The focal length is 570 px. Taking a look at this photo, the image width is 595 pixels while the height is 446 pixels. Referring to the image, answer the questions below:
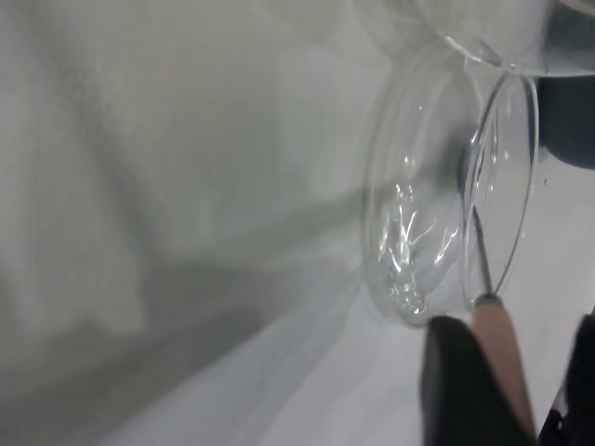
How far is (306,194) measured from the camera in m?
0.13

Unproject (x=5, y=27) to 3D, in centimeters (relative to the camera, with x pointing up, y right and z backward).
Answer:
(2.5, -3.7, -7.2)

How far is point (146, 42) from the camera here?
3.54 inches

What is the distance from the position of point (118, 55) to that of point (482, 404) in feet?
0.25

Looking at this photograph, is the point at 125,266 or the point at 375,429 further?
the point at 375,429

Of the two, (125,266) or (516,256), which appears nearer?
(125,266)

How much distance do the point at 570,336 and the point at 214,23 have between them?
9.4 centimetres

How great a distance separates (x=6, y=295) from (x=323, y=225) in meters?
0.08

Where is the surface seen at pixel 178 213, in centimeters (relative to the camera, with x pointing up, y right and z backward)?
(0.3, -2.2, -10.2)

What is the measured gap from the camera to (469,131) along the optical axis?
212mm

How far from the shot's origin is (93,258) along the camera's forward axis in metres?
0.09

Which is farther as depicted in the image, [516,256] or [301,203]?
[516,256]

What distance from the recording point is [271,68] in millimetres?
116

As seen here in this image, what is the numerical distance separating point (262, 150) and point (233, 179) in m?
0.01

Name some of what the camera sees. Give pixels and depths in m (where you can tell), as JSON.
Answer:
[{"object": "cup lid", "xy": [419, 233], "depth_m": 0.193}, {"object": "pink spoon", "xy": [496, 344]}]

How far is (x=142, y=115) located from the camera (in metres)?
0.09

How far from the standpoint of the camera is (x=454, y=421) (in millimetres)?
85

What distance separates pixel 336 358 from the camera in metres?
0.16
